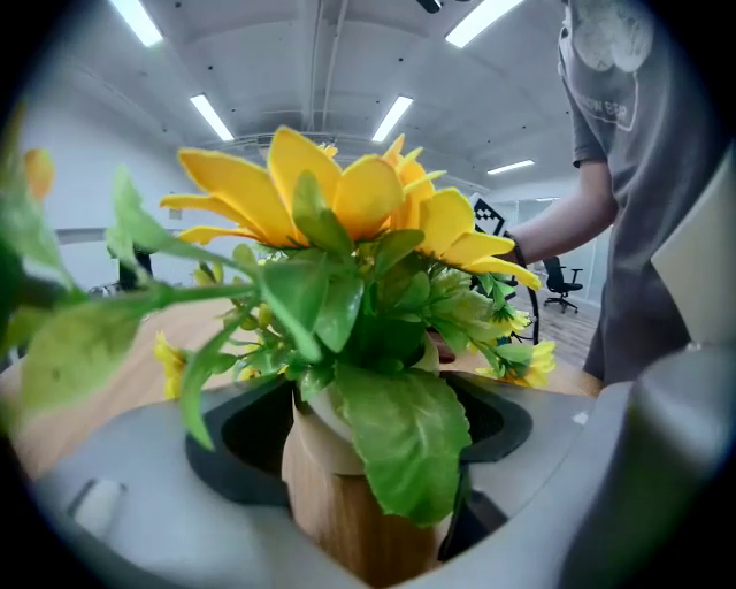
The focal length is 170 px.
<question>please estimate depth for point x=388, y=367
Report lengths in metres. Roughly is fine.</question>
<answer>0.09 metres</answer>
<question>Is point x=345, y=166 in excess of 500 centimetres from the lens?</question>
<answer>Nope</answer>
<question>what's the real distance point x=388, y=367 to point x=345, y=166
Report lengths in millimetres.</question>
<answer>4424 millimetres</answer>
